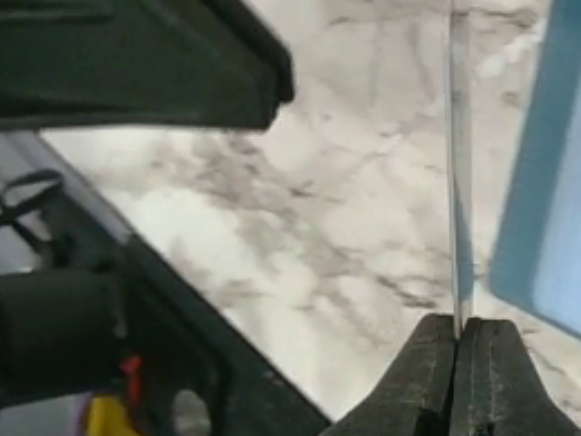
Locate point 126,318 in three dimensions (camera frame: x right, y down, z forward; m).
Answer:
(-0.076, 0.049, 0.496)

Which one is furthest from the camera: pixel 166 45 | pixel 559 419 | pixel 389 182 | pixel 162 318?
pixel 162 318

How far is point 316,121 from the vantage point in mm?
367

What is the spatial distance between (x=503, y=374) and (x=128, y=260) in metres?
0.40

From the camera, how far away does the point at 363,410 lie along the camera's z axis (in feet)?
0.34

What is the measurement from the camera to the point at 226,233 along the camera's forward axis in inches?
16.91

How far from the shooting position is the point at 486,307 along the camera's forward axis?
29.9cm

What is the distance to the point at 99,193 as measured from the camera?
0.54 m

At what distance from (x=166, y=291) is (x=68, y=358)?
54 millimetres

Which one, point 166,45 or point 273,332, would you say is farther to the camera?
point 273,332

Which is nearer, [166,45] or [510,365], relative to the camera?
[510,365]

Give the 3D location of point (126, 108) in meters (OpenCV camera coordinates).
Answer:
(-0.032, -0.022, 0.211)

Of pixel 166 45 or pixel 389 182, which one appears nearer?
pixel 166 45

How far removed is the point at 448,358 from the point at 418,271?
8.27 inches

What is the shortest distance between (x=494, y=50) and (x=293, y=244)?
0.13 metres

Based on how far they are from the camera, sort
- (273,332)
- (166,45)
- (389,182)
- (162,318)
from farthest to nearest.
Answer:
(162,318)
(273,332)
(389,182)
(166,45)

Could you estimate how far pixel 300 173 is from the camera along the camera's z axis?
1.246ft

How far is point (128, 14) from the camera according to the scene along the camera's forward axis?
198 mm

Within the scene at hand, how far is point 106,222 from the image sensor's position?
0.53 metres

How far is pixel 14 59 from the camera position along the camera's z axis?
21.3 cm

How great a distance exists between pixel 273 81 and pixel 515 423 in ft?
0.39

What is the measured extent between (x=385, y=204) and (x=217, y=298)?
0.13 metres

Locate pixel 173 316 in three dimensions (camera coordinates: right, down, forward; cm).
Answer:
(-5.1, 4.5, 46.8)
